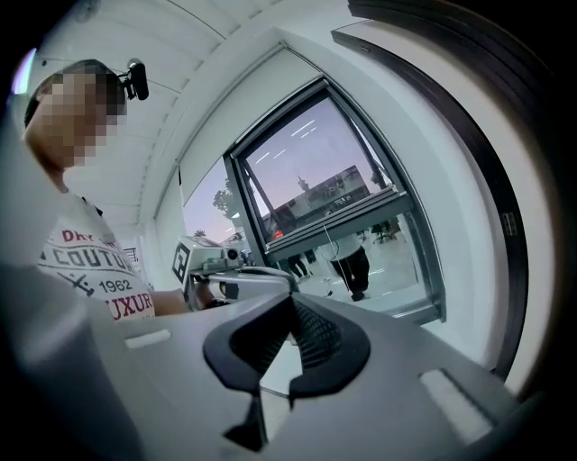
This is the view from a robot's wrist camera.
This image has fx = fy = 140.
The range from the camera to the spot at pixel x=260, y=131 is 77 centimeters.
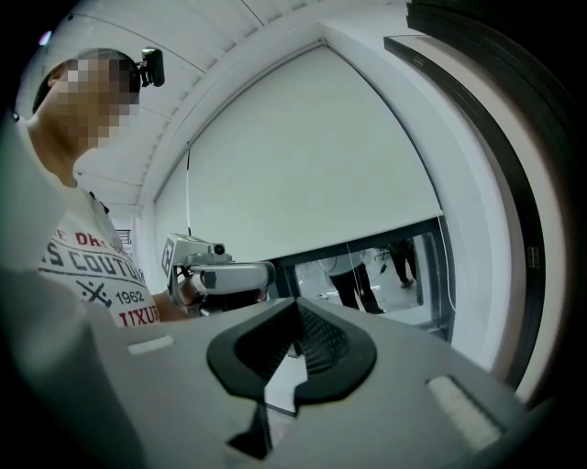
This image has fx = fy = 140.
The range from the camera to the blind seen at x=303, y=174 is 74 centimeters.
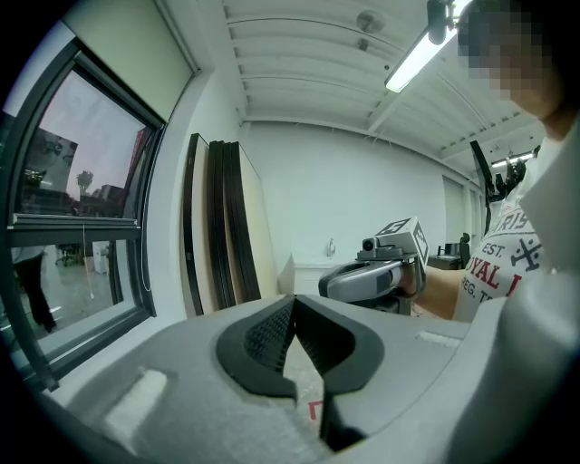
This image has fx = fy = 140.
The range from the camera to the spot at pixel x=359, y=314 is 7 centimeters.
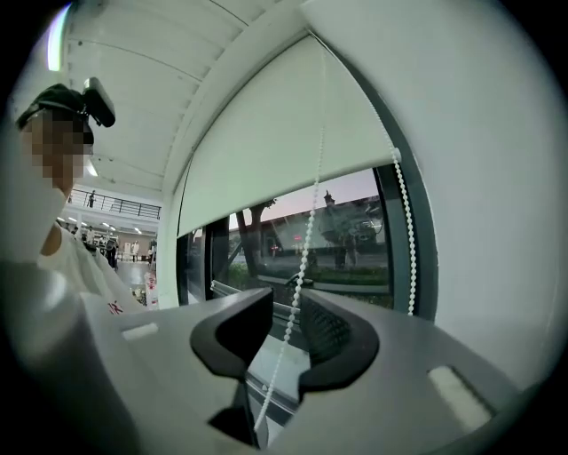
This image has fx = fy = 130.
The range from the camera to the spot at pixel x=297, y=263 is 37 centimeters.
